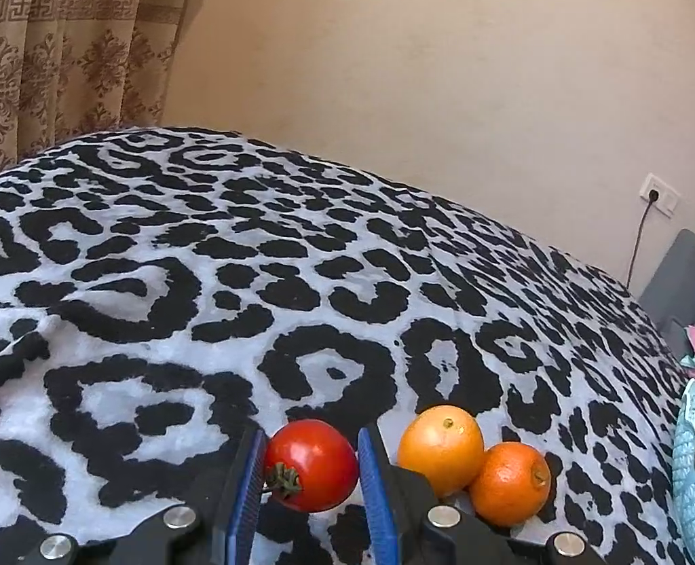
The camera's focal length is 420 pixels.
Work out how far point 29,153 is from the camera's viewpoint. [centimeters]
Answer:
48.7 cm
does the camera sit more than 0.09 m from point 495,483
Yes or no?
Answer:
Yes
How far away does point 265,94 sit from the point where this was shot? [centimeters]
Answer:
104.7 cm
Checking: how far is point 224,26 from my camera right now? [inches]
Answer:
37.5 in
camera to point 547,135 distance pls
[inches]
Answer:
41.6 in
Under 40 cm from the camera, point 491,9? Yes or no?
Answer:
No
